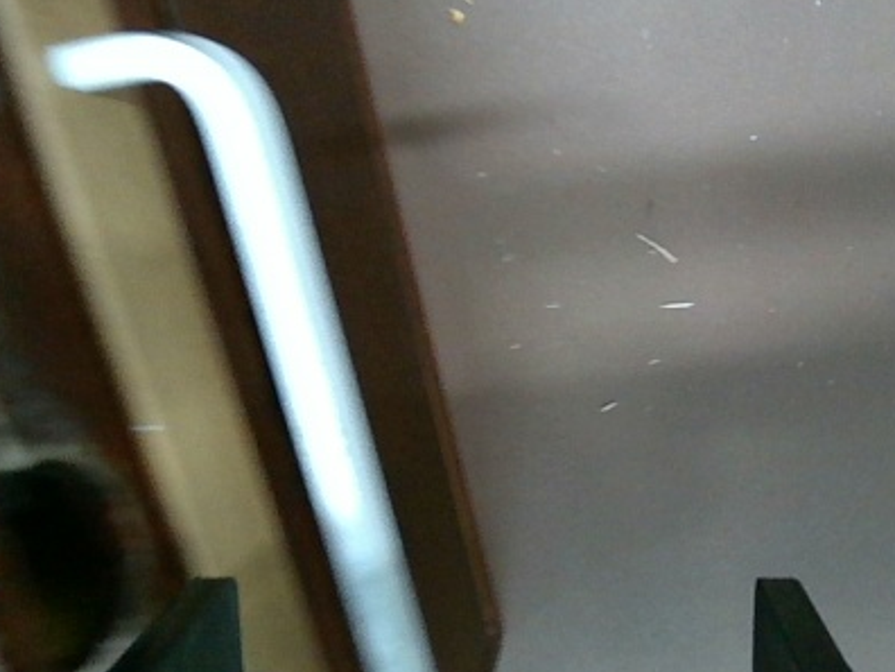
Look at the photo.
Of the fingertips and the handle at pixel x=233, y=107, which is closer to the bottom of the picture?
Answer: the fingertips
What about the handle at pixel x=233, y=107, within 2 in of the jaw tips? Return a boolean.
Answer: false
